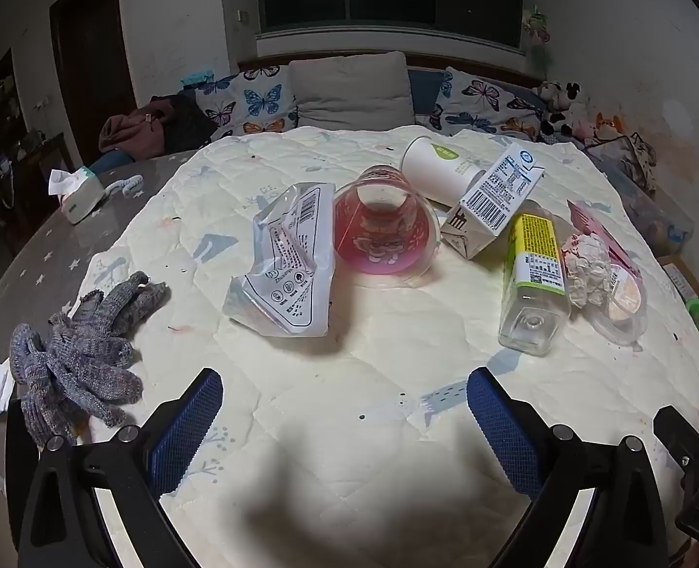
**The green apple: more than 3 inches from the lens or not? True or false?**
Not in the image.

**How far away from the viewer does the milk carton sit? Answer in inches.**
8.5

